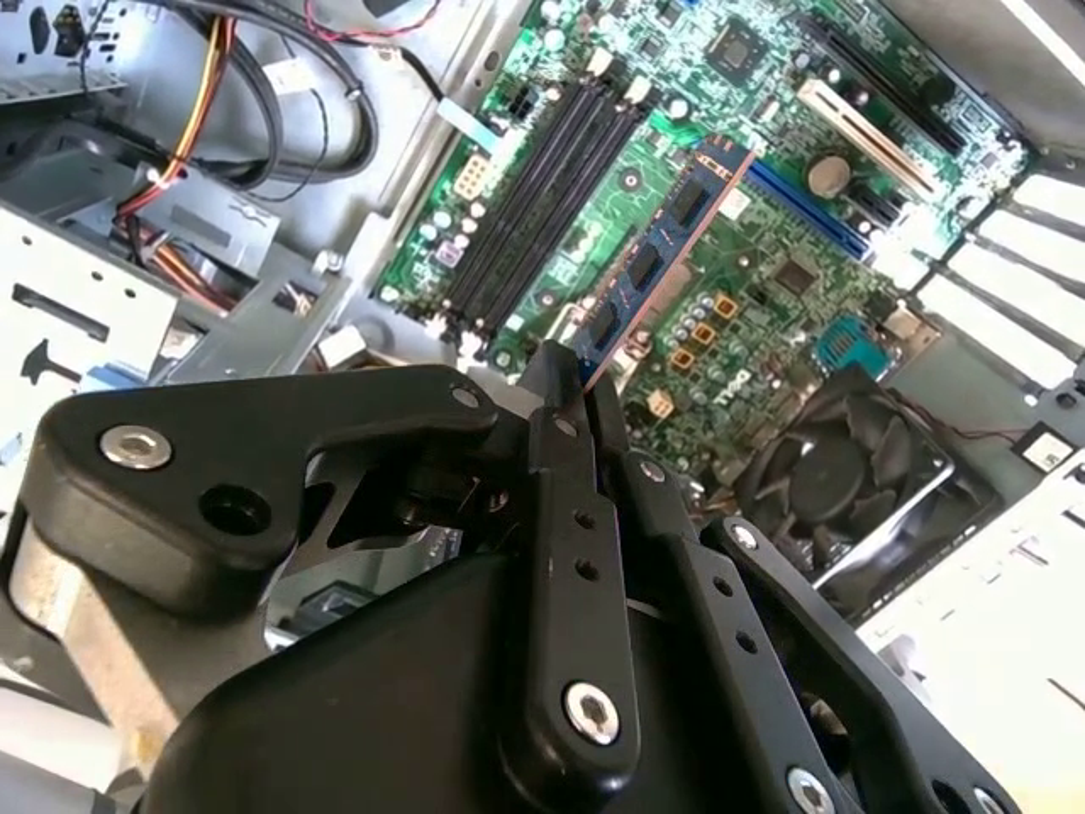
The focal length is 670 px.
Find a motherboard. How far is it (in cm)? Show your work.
Pixel: (879, 156)
Endpoints: (497, 77), (894, 308)
Apparent size = √((894 − 497)² + (308 − 77)²) = 459 px
True size ≈ 23.3 cm
Distance from the camera = focal length × true size ÷ apparent size = 670 × 23.3 ÷ 459 = 34.0 cm
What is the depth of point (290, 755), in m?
0.05
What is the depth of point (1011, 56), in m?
0.26
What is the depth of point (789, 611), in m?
0.10
